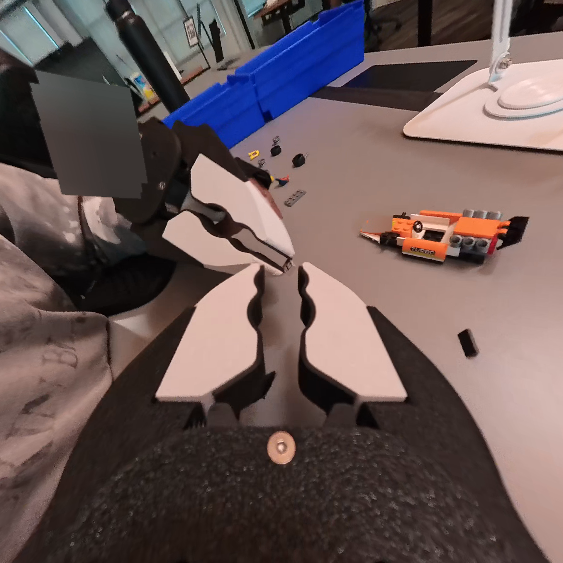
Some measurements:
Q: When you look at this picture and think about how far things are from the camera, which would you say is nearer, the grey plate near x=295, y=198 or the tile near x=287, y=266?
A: the tile
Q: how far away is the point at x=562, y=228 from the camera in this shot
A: 17.5 centimeters
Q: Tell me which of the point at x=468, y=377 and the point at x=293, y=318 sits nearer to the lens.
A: the point at x=468, y=377
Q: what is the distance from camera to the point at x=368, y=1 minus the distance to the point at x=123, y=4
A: 227.1 centimeters
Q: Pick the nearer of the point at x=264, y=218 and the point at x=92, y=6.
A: the point at x=264, y=218
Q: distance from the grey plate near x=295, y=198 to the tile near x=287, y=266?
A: 20.9 centimeters
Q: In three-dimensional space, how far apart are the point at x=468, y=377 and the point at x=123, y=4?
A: 110.7 centimeters
